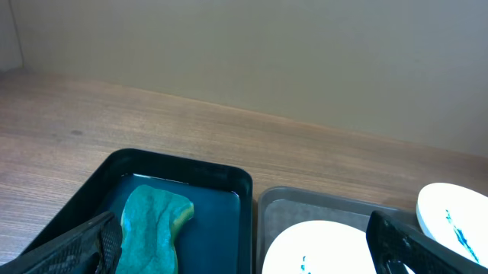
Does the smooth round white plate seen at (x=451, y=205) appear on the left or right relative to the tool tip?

Right.

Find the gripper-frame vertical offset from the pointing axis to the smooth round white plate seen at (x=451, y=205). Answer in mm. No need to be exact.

Down by 192 mm.

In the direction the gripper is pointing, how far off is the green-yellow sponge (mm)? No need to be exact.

131 mm.

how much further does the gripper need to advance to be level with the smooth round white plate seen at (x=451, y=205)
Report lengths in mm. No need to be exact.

226 mm.

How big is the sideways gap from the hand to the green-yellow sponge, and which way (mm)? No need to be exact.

Left by 91 mm.

